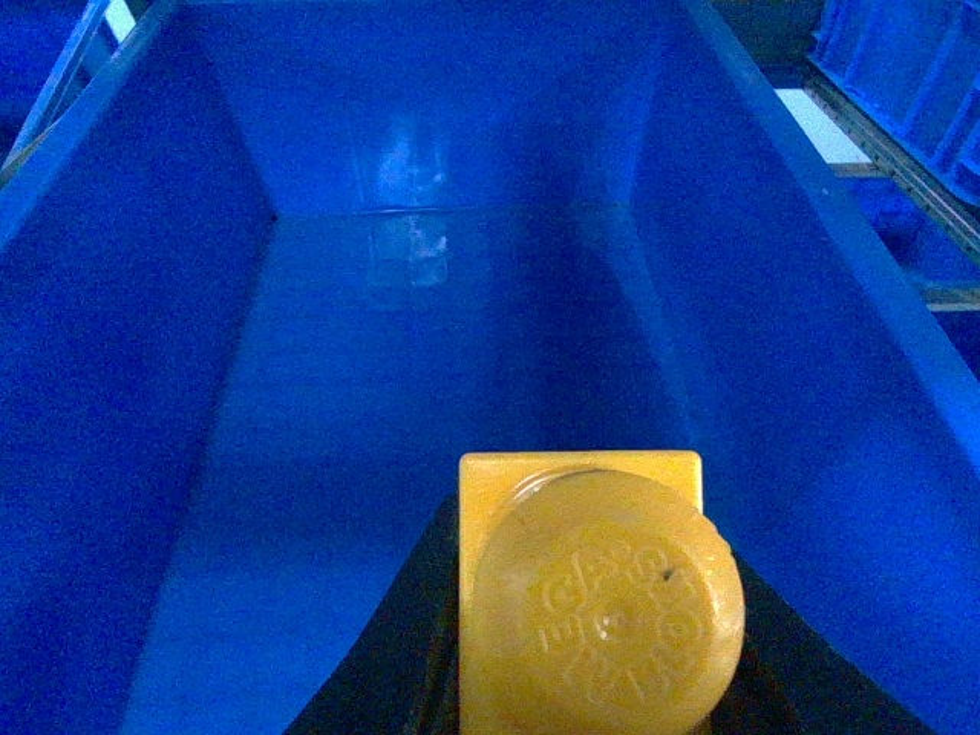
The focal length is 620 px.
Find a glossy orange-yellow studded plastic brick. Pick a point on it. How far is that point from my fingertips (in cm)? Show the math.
Where the fingertips would meet: at (560, 521), depth ≈ 10.0 cm
Glossy orange-yellow studded plastic brick: at (590, 588), depth ≈ 6.3 cm
Ahead = object depth - fingertip depth = 6.3 - 10.0 = -3.7 cm
Right of the fingertips ≈ 0.0 cm
Down from the fingertips ≈ -0.2 cm
Distance = √(ahead² + right² + down²) = √((-3.7)² + 0.0² + (-0.2)²) = 3.7 cm
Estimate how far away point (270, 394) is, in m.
0.398
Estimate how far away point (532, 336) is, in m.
0.428
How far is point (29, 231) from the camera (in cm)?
25.5
